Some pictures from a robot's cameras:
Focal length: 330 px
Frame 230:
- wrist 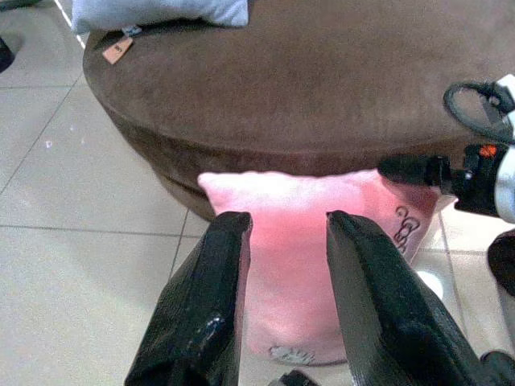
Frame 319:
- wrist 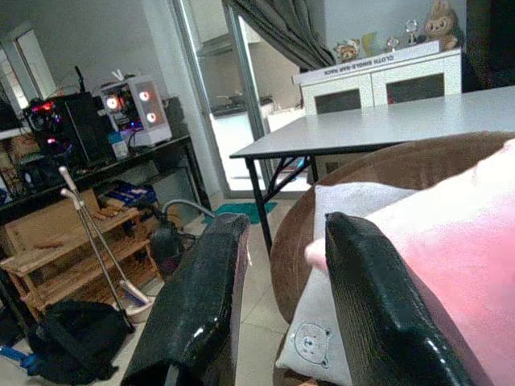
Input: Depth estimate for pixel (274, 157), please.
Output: 115.5 centimeters
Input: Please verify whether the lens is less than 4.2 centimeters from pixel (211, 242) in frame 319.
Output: nope
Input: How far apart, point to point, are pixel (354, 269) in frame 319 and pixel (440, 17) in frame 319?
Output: 179.1 centimeters
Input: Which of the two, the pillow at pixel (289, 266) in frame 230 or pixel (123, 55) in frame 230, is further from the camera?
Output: pixel (123, 55) in frame 230
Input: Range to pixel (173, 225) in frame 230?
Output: 75.9 centimeters
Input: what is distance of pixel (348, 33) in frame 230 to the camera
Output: 41.3 centimeters
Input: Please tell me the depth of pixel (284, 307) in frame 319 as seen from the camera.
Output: 76.0 centimeters
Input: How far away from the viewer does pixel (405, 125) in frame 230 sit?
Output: 36.5 centimeters
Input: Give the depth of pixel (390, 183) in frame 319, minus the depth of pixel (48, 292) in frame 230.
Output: 12.0 centimeters
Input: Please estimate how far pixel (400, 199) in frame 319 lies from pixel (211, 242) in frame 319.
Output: 63.5 centimeters
